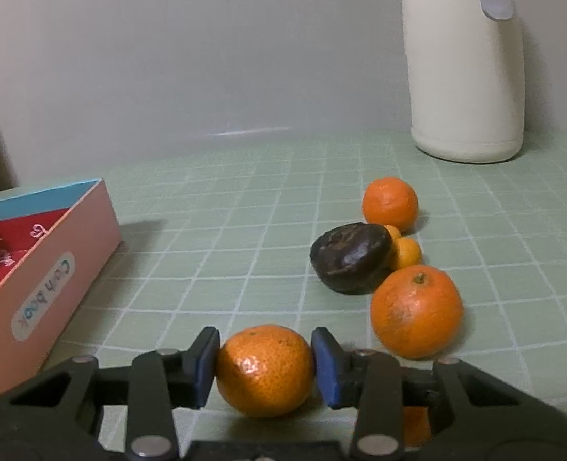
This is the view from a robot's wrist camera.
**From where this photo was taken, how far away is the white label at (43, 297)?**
7.9 inches

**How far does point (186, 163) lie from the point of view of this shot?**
18.9 inches

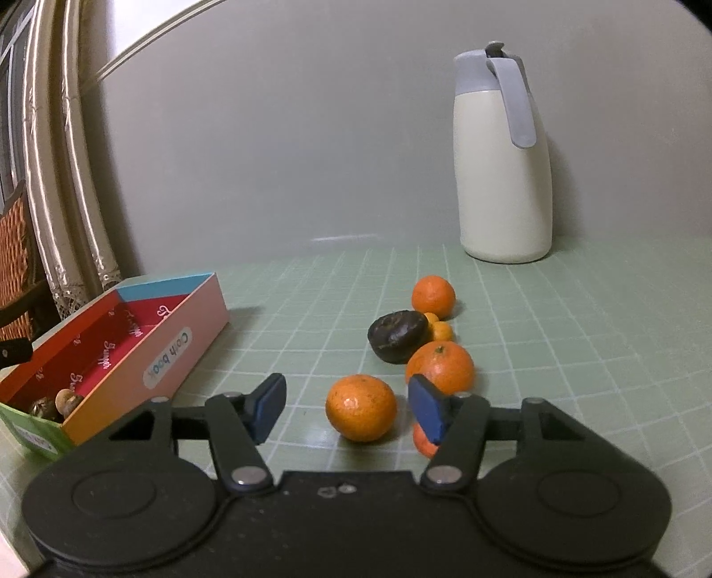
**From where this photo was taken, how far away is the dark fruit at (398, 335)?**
9.3 inches

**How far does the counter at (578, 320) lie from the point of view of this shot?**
9.6 inches

